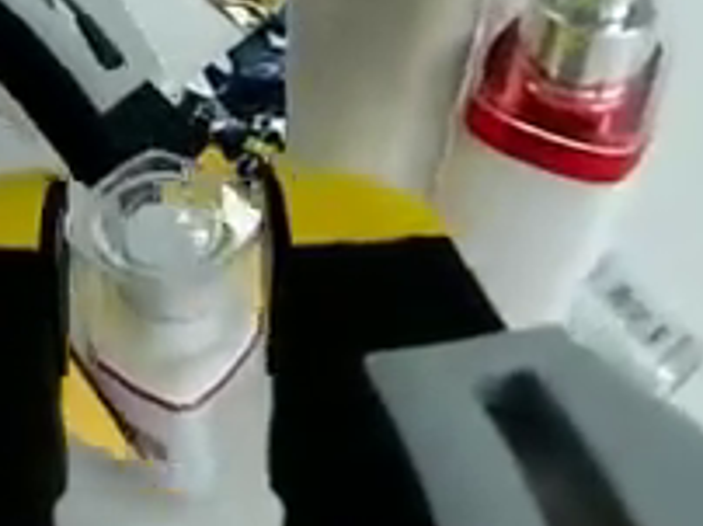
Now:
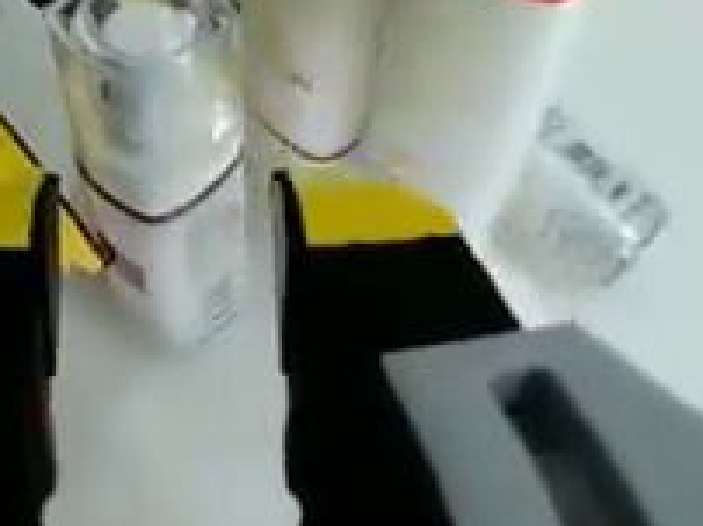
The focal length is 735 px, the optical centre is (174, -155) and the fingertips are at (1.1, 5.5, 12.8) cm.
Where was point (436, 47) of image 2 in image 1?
[488, 221]
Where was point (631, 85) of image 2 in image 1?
[672, 221]
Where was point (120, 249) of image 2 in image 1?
[141, 428]
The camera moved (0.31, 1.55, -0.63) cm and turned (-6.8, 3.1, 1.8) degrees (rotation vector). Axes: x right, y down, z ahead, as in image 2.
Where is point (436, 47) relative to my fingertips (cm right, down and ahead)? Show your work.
In image 1: (488, 221)
Lens distortion: too large to triangulate
Depth by eye ≈ 13.5 cm
Right of the camera ≈ 5.2 cm
Down from the camera ≈ 4.0 cm
Offset = (right, down, depth) − fingertips = (5.2, 4.0, 13.5) − (1.1, 5.5, 12.8) = (4.1, -1.5, 0.7) cm
Between the fingers? maybe
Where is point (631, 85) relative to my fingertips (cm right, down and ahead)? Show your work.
In image 1: (672, 221)
Lens distortion: too large to triangulate
Depth by eye ≈ 23.0 cm
Right of the camera ≈ 17.4 cm
Down from the camera ≈ 9.2 cm
Offset = (right, down, depth) − fingertips = (17.4, 9.2, 23.0) − (1.1, 5.5, 12.8) = (16.3, 3.7, 10.2) cm
Between the fingers? no
